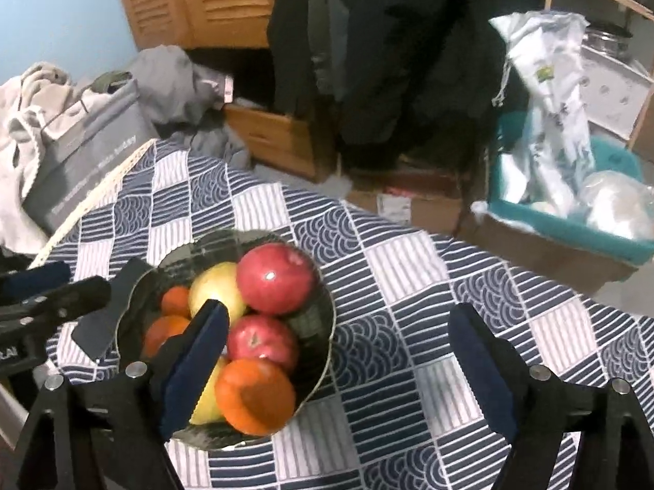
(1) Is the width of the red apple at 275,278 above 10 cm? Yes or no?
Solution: no
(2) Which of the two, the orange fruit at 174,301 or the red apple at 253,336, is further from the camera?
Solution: the orange fruit
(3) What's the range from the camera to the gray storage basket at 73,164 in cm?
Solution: about 42 cm
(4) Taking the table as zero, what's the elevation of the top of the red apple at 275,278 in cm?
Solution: about 6 cm
